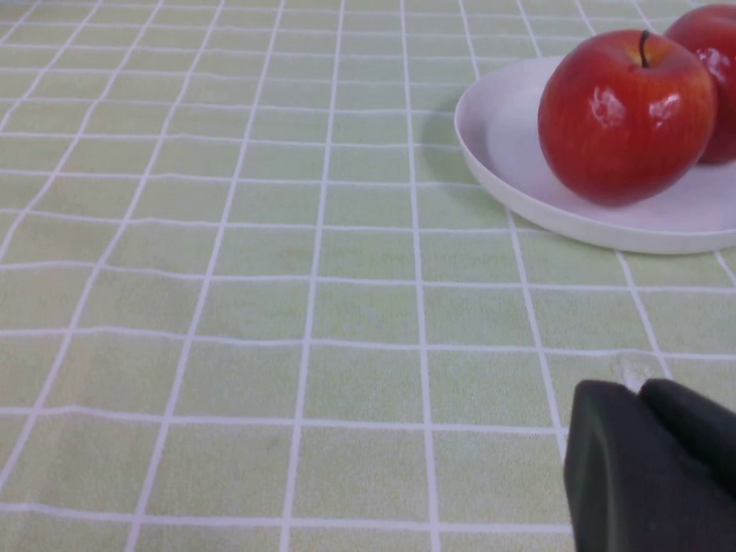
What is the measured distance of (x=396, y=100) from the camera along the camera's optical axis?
451 millimetres

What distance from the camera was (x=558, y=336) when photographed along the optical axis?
0.954 ft

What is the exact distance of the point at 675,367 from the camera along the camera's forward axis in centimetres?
27.8

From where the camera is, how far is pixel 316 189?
375 millimetres

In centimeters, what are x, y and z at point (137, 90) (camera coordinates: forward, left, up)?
(46.3, 15.0, 12.9)

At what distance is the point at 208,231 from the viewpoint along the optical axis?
1.136ft

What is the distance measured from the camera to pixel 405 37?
20.76 inches

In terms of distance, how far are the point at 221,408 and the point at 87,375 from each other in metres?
0.057

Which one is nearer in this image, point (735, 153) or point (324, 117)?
point (735, 153)

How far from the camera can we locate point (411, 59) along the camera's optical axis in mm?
499

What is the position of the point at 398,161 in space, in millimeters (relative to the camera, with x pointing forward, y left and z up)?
(395, -20, 71)

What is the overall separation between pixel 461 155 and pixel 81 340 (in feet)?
0.746

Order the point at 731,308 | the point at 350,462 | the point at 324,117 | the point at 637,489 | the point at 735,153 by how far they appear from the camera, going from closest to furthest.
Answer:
the point at 637,489 → the point at 350,462 → the point at 731,308 → the point at 735,153 → the point at 324,117

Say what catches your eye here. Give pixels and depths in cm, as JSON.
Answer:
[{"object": "apple", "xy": [627, 114], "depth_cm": 30.9}, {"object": "white plate", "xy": [518, 138], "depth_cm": 40.9}]

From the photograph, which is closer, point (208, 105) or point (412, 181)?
point (412, 181)

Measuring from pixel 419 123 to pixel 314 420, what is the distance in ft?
0.760

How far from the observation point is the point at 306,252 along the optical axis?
334 millimetres

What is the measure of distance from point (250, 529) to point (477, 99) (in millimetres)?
290
